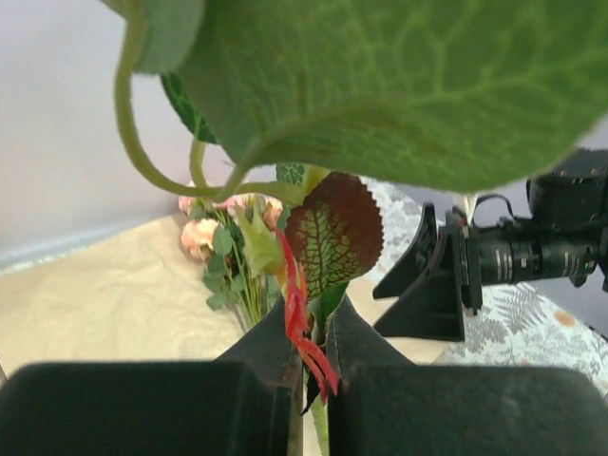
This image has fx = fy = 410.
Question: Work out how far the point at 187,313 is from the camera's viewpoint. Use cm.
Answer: I'd estimate 65.0 cm.

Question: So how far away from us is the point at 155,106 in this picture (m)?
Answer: It's 0.699 m away.

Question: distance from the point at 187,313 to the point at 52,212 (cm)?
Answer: I'd say 29.2 cm.

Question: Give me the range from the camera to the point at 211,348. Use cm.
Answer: Looks like 60.5 cm.

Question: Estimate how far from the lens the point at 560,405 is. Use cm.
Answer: The depth is 3.1 cm.

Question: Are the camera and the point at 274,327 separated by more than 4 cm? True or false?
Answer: true

